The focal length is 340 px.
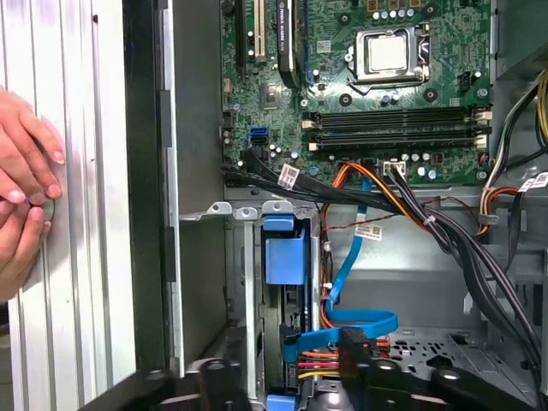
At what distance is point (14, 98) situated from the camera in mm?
389

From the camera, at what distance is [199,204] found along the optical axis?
26.3 cm

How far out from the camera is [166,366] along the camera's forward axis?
0.637 ft

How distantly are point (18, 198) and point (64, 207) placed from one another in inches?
2.09

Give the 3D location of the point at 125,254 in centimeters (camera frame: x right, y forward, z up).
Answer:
(-17.0, 39.0, -5.1)

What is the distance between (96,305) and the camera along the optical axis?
15.71 inches

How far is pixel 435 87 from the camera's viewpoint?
0.306m

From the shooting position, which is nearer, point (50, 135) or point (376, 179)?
point (376, 179)

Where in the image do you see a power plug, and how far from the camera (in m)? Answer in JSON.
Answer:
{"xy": [293, 369], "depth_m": 0.192}

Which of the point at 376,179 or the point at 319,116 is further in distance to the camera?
the point at 319,116

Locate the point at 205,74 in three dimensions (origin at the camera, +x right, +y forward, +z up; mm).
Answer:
(-57, 290, 116)

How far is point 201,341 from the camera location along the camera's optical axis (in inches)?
10.82

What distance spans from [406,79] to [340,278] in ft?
0.622

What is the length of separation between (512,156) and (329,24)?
20.9 cm

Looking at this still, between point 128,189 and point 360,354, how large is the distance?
149 millimetres

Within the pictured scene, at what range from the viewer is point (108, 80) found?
1.266 ft

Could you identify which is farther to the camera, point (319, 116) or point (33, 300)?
point (33, 300)

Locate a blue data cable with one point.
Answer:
(370,316)

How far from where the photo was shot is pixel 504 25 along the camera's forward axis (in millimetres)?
295
